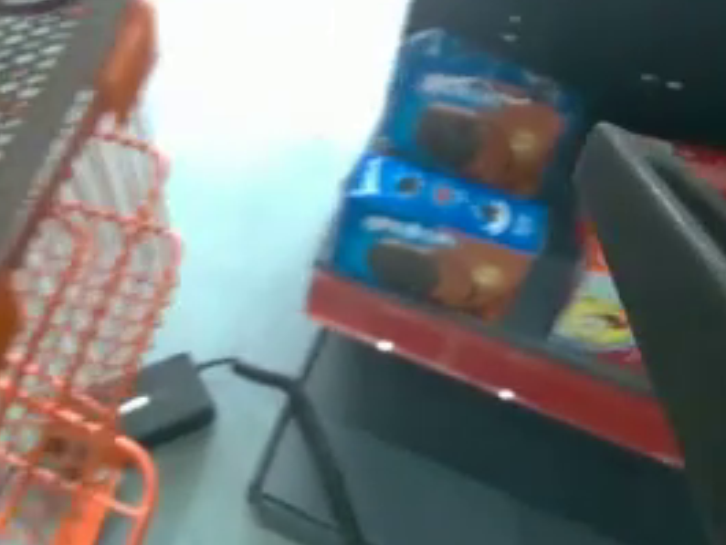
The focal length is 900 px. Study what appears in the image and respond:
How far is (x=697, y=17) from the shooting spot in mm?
632

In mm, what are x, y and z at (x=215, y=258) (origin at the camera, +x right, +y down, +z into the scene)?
(-200, -20, 1220)

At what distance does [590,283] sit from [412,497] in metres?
0.399

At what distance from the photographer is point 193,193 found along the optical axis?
1274 mm

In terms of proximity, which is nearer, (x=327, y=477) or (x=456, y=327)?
(x=456, y=327)

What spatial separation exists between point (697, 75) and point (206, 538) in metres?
0.651

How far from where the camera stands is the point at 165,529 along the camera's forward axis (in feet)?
3.190

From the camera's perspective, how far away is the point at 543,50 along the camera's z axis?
2.211ft

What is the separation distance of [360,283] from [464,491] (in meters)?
0.384

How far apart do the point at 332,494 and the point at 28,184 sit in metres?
0.705

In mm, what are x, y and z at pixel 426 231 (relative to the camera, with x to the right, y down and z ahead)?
(39, -29, 625)

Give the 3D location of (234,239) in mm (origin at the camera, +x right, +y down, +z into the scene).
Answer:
(-176, -46, 1239)

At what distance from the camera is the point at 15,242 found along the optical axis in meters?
0.289

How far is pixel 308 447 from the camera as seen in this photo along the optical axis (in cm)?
98.3

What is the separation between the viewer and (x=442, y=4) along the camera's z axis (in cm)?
67.4

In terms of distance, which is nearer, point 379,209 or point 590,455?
point 379,209

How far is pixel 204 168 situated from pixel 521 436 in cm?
57.6

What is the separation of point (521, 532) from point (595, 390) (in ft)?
1.084

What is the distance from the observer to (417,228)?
625 mm

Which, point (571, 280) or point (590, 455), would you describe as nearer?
point (571, 280)

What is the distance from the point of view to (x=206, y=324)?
3.803 ft
